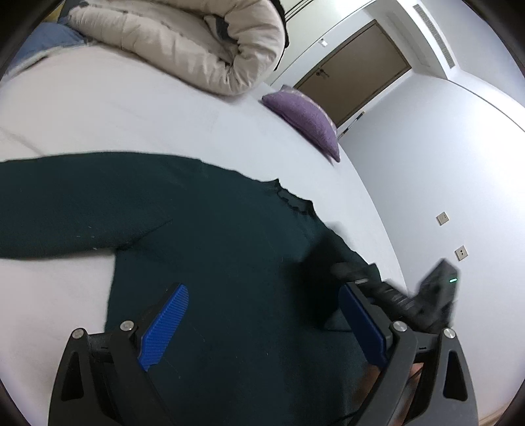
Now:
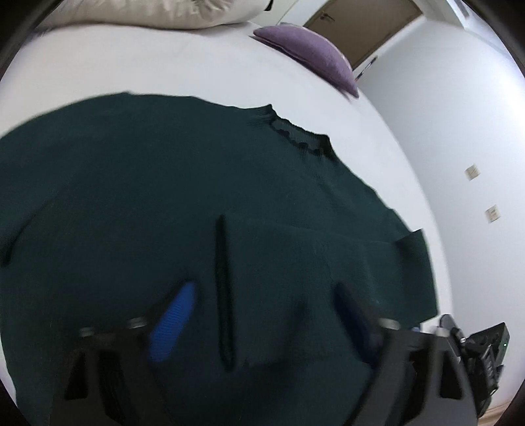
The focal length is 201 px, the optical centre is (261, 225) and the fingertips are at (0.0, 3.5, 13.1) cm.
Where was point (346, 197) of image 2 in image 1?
[321, 242]
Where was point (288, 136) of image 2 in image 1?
[287, 202]
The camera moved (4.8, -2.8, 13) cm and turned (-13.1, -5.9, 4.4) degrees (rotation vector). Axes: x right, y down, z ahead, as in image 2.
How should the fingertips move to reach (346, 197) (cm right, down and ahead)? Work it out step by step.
In image 1: (321, 242)
Lens distortion: small
With the camera's turn undone = (321, 242) rotated by (13.1, 5.9, -4.4) degrees = (345, 190)
Parallax in y = 190 - 197 = -7 px, too small to triangulate
Depth by eye ≈ 22.5 cm
Right of the camera ≈ 10.2 cm
Down from the camera ≈ -3.4 cm
Offset = (right, down, depth) - fingertips = (10.2, -3.4, 22.5) - (0.0, 3.5, 13.1) = (10.2, -6.9, 9.4) cm
Between the fingers? no
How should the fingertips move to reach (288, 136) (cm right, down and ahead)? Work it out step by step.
In image 1: (287, 202)
Lens distortion: too large to triangulate
Depth by eye ≈ 21.3 cm
Right of the camera ≈ 3.0 cm
Down from the camera ≈ -10.2 cm
Offset = (right, down, depth) - fingertips = (3.0, -10.2, 21.3) - (0.0, 3.5, 13.1) = (3.0, -13.7, 8.2) cm
Between the fingers? no
